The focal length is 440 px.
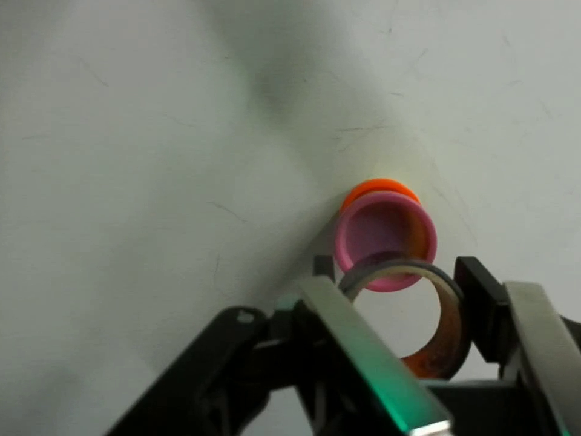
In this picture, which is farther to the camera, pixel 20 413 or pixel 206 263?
pixel 20 413

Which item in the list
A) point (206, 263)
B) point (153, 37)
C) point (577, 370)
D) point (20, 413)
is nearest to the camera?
point (577, 370)

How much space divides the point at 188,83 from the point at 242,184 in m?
0.079

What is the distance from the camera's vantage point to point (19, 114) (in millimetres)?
339

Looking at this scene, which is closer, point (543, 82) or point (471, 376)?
point (543, 82)

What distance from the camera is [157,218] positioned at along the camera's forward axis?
1.118 feet

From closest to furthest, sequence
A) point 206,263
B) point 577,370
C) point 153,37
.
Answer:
point 577,370, point 153,37, point 206,263

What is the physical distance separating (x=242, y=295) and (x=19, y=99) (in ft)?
0.715

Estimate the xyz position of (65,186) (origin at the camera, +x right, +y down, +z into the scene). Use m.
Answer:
(-0.169, -0.023, 0.345)

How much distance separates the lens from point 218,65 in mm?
311

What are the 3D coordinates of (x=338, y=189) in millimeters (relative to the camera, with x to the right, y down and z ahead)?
(34, -20, 318)

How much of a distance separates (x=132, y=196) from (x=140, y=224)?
0.022 m

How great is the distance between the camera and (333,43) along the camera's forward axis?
0.297m

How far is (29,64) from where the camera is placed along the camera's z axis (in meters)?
0.330

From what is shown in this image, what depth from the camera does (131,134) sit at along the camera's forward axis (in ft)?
1.082

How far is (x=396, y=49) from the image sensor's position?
0.959 feet

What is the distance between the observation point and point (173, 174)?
0.332 meters

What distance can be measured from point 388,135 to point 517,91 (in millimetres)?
88

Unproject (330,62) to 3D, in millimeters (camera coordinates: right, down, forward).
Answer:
(27, -105, 300)

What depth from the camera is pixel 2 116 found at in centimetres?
34.1

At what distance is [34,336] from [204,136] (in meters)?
0.220

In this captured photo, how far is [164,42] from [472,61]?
0.685 feet

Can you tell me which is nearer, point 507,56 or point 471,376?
point 507,56
